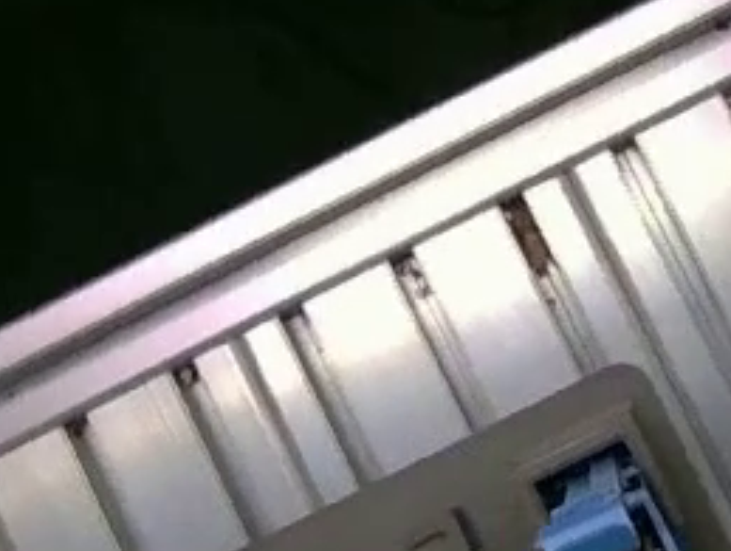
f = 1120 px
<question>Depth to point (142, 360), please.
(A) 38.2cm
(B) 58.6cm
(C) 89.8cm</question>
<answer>(A) 38.2cm</answer>
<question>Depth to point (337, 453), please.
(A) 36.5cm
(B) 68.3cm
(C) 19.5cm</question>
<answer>(A) 36.5cm</answer>
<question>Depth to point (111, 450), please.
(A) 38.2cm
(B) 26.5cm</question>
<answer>(A) 38.2cm</answer>
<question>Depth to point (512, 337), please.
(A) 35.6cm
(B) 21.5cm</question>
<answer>(A) 35.6cm</answer>
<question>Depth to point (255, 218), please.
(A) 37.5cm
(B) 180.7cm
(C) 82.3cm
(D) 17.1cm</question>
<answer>(A) 37.5cm</answer>
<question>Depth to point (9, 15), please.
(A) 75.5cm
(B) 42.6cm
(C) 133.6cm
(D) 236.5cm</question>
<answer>(C) 133.6cm</answer>
